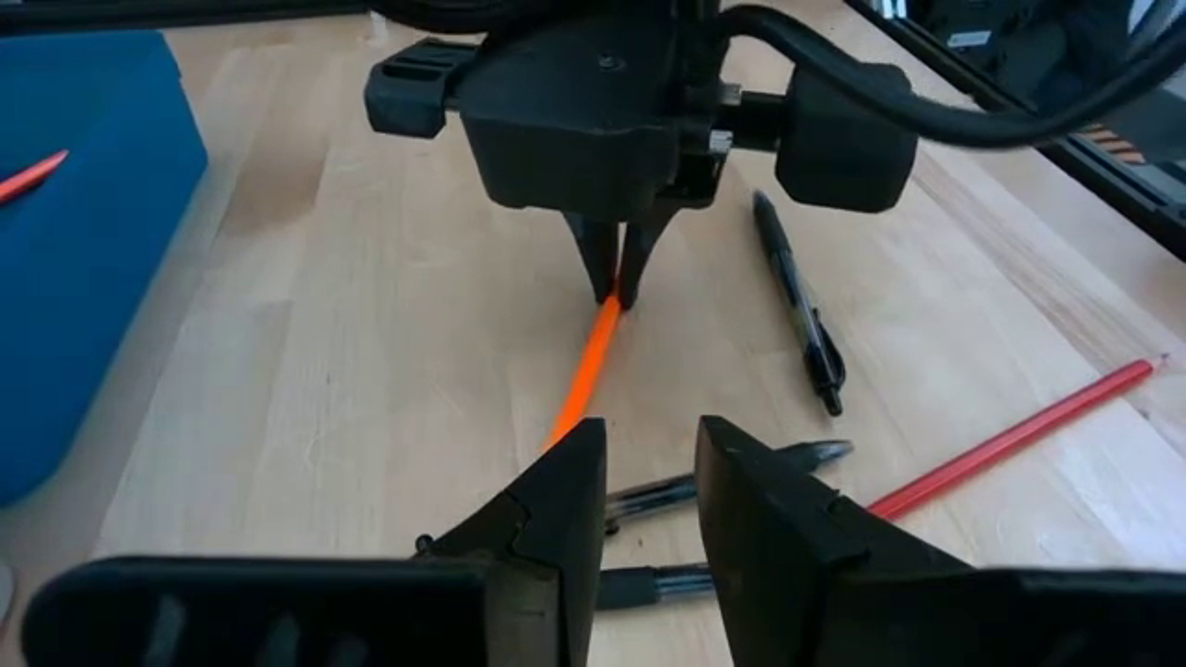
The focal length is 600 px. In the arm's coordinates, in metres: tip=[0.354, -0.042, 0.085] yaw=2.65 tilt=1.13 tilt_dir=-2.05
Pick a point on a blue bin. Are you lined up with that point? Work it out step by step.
Blue bin: pixel (76, 284)
Going straight down, the gripper lands at: (638, 629)
Offset right in the image ≈ -0.208 m
Offset up in the image ≈ 0.107 m
Image right, in the arm's axes = (cos(yaw), sin(yaw)) = (cos(2.65), sin(2.65)) = (-0.882, 0.472)
Image up, in the arm's axes = (-sin(yaw), cos(yaw)) = (-0.472, -0.882)
Move = offset right × image right + offset up × image up = -0.208 × (-0.882, 0.472) + 0.107 × (-0.472, -0.882) = (0.133, -0.193) m
Goal = tip + move = (0.354, -0.042) + (0.133, -0.193) = (0.487, -0.235) m
Length of the move = √(0.133² + (-0.193)²) = 0.234 m
Lined up (within 0.02 m)? 0.234 ≥ 0.02, so no
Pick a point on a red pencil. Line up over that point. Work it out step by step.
Red pencil: pixel (970, 464)
Going straight down, the gripper lands at: (638, 629)
Offset right in the image ≈ 0.119 m
Offset up in the image ≈ 0.053 m
Image right, in the arm's axes = (cos(yaw), sin(yaw)) = (cos(2.65), sin(2.65)) = (-0.882, 0.472)
Image up, in the arm's axes = (-sin(yaw), cos(yaw)) = (-0.472, -0.882)
Move = offset right × image right + offset up × image up = 0.119 × (-0.882, 0.472) + 0.053 × (-0.472, -0.882) = (-0.130, 0.009) m
Goal = tip + move = (0.354, -0.042) + (-0.130, 0.009) = (0.224, -0.033) m
Length of the move = √((-0.130)² + 0.009²) = 0.130 m
Already lined up (within 0.02 m)? 0.130 ≥ 0.02, so no
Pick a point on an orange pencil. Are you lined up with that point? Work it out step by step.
Orange pencil: pixel (13, 186)
Going straight down, the gripper lands at: (638, 629)
Offset right in the image ≈ -0.329 m
Offset up in the image ≈ 0.220 m
Image right, in the arm's axes = (cos(yaw), sin(yaw)) = (cos(2.65), sin(2.65)) = (-0.882, 0.472)
Image up, in the arm's axes = (-sin(yaw), cos(yaw)) = (-0.472, -0.882)
Move = offset right × image right + offset up × image up = -0.329 × (-0.882, 0.472) + 0.220 × (-0.472, -0.882) = (0.186, -0.349) m
Goal = tip + move = (0.354, -0.042) + (0.186, -0.349) = (0.540, -0.391) m
Length of the move = √(0.186² + (-0.349)²) = 0.395 m
Lined up (within 0.02 m)? 0.395 ≥ 0.02, so no
